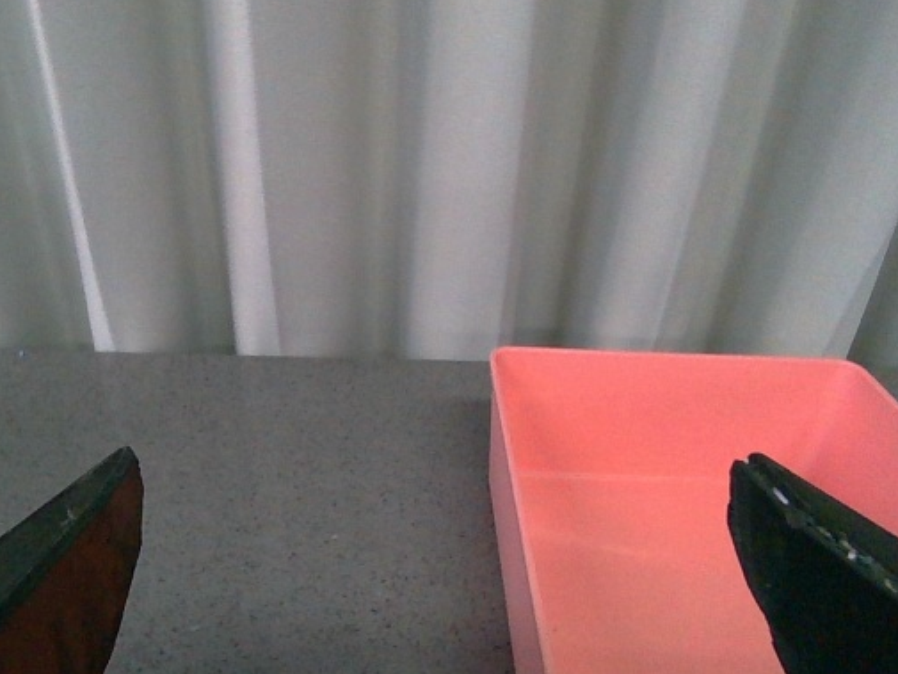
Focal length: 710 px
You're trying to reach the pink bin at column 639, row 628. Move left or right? right
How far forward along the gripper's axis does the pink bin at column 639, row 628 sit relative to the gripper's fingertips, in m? 0.188 m along the approach axis.
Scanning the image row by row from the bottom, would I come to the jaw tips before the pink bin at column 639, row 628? No.
